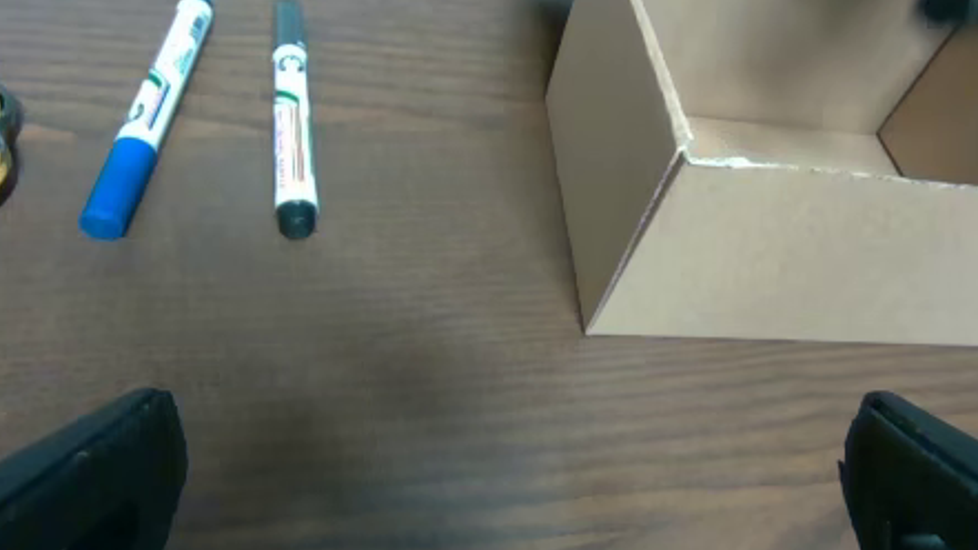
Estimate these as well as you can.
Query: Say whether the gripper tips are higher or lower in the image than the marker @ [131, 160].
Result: lower
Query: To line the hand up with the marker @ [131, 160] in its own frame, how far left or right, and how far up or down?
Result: 139 millimetres to the left; 39 millimetres down
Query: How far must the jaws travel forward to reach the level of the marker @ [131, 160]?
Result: 170 millimetres
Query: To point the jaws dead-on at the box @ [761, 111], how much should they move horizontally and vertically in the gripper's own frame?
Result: 131 millimetres to the right; 61 millimetres down
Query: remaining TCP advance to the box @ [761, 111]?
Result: 278 millimetres
